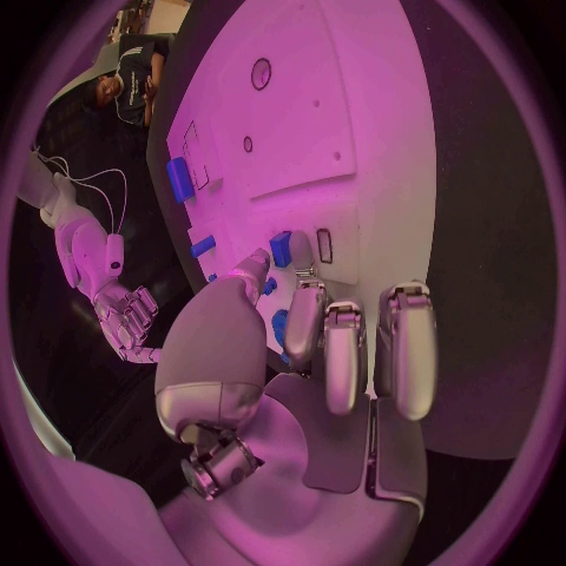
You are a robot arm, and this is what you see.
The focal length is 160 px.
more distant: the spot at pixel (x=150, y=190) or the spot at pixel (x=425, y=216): The spot at pixel (x=150, y=190).
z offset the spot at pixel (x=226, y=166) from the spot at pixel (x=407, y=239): 3 inches.
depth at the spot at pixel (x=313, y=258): 5 inches.
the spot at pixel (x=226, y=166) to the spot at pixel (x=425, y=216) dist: 8 inches.
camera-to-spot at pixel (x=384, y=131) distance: 3 inches.
